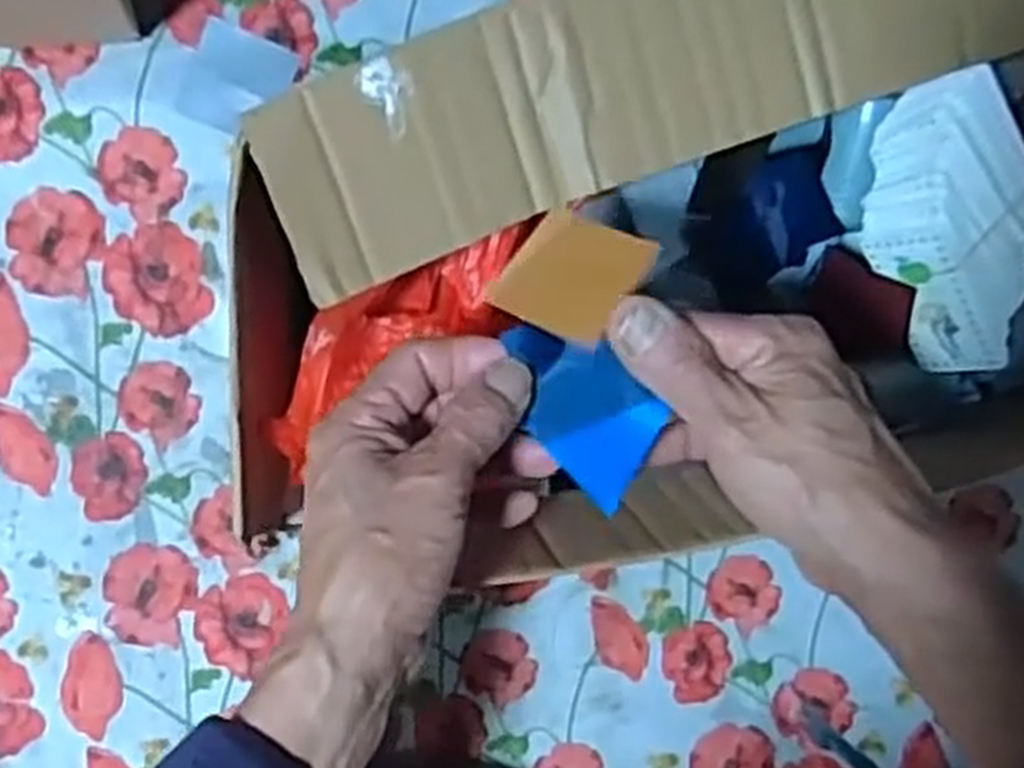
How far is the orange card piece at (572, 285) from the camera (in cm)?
41.1
